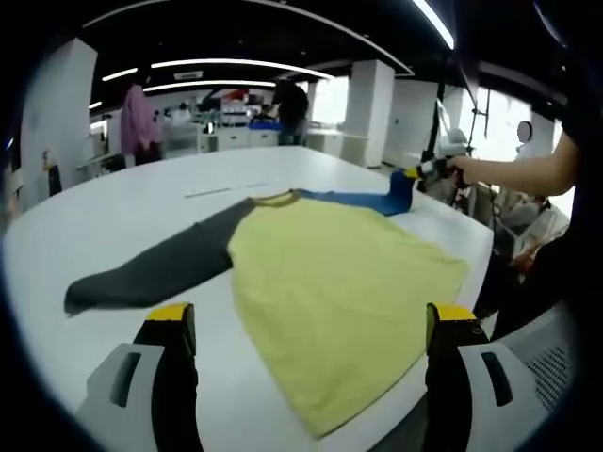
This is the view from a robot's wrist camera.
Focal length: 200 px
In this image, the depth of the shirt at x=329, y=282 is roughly 252mm.
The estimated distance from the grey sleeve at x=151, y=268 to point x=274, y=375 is 226mm.
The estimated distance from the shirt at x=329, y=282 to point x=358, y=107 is 4638mm.
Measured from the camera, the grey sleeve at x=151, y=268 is 217mm away.
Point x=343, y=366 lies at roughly 151mm from the camera.
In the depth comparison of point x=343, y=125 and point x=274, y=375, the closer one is point x=274, y=375.
